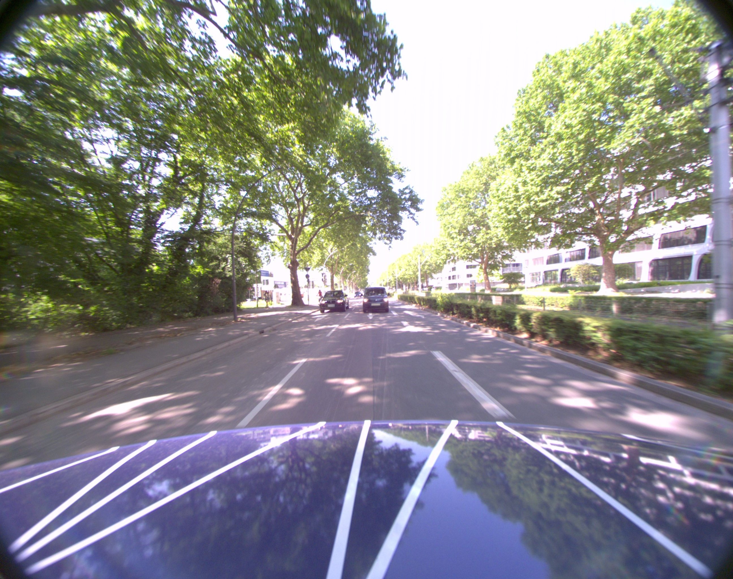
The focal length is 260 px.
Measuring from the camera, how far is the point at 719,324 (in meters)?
6.06

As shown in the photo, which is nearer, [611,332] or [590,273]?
[611,332]

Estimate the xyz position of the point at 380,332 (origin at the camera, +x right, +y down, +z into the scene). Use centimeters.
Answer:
(49, 152, 980)

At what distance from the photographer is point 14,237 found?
721 cm

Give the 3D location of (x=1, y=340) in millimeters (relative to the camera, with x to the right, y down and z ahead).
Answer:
(-11205, 1460, 7875)

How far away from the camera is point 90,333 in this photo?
396 inches

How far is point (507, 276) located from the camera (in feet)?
171

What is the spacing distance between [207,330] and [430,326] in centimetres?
994

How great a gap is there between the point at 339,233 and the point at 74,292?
18.0m

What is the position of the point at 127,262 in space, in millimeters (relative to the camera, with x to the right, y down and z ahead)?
(-10612, -1301, 11360)

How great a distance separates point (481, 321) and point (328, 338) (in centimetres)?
633

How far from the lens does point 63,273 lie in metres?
8.89

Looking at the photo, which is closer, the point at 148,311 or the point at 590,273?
the point at 148,311

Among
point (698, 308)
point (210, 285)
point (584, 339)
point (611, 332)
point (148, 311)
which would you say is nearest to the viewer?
point (611, 332)

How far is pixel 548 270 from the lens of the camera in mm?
59929

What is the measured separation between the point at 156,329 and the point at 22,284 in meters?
4.65

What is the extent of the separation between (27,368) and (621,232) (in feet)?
118

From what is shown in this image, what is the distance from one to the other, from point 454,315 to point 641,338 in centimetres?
982

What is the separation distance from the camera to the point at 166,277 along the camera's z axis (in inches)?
539

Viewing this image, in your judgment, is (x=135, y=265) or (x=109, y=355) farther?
(x=135, y=265)

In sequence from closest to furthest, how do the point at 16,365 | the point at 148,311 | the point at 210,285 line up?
the point at 16,365
the point at 148,311
the point at 210,285

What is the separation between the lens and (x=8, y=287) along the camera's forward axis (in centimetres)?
780

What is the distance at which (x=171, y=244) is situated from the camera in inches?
504
